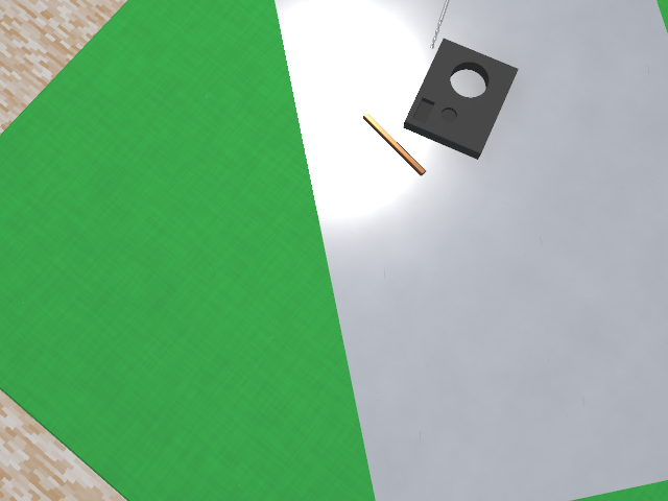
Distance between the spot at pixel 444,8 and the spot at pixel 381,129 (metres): 0.15
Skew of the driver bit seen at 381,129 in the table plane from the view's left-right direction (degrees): 47
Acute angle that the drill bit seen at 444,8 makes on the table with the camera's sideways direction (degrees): 72
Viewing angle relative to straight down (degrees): 13
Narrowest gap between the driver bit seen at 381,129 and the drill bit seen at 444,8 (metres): 0.10
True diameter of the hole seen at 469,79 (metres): 0.04
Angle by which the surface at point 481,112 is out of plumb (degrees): 90
